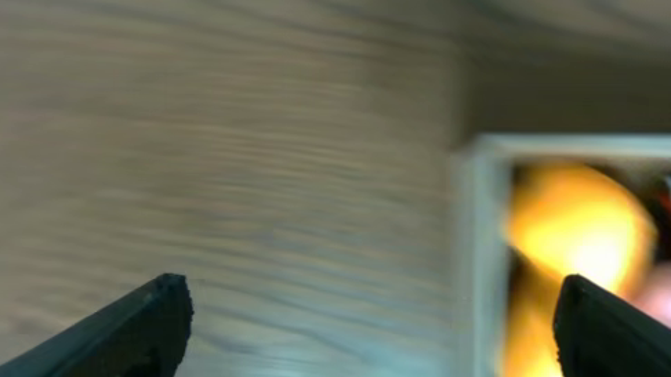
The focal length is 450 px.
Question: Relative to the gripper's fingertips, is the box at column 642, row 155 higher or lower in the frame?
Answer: higher

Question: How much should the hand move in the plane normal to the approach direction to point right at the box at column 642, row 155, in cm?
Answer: right by 17.4 centimetres, then down by 5.8 centimetres

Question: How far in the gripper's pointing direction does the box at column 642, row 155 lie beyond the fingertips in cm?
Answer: approximately 17.6 centimetres

